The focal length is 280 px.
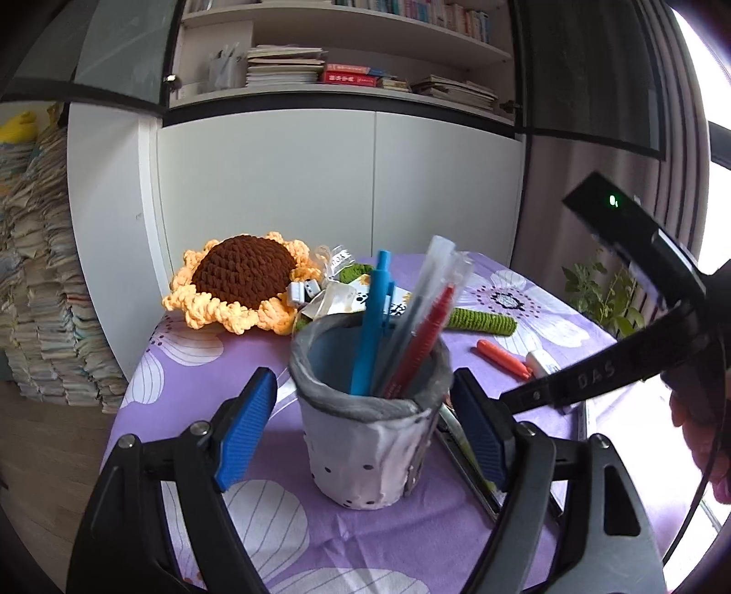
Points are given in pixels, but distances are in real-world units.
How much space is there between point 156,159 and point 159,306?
0.337m

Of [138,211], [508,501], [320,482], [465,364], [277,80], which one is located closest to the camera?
[508,501]

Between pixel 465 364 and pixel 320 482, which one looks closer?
pixel 320 482

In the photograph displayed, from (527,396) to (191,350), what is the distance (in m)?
0.302

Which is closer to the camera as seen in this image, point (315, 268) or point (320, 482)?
point (320, 482)

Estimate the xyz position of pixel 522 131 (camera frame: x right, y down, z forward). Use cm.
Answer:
(50.0, -53.7, 68.2)

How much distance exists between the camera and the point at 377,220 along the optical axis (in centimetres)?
68.4

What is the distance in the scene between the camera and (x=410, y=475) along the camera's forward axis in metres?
0.123

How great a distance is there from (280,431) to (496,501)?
0.154 m

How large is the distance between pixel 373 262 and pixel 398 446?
0.400 meters

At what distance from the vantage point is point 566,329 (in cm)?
30.3

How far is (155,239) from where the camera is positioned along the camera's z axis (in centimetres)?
48.8

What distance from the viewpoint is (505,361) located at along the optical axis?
24.1cm

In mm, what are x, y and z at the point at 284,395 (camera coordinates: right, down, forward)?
(-67, 78, 210)

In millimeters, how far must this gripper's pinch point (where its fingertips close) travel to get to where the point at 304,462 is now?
86

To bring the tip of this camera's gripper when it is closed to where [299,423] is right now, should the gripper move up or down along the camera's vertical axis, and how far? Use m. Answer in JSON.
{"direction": "down", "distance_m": 0.056}

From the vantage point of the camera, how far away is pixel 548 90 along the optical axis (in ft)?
1.791

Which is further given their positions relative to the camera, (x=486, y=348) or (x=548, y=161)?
(x=548, y=161)

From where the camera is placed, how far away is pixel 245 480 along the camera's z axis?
0.449ft

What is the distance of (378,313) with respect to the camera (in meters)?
0.126

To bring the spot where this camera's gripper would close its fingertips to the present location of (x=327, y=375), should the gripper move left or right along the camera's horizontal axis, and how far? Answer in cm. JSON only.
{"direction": "left", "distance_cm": 1.9}

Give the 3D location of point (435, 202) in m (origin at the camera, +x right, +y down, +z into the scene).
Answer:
(0.183, -0.260, 0.711)

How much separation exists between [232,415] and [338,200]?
2.012ft

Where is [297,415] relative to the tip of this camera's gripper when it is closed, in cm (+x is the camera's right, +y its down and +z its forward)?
(-5.2, 5.3, 6.3)

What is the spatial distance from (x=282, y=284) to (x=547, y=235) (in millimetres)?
854

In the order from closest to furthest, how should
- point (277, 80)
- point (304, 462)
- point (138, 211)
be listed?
point (304, 462)
point (138, 211)
point (277, 80)

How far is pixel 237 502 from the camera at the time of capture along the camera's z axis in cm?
12.2
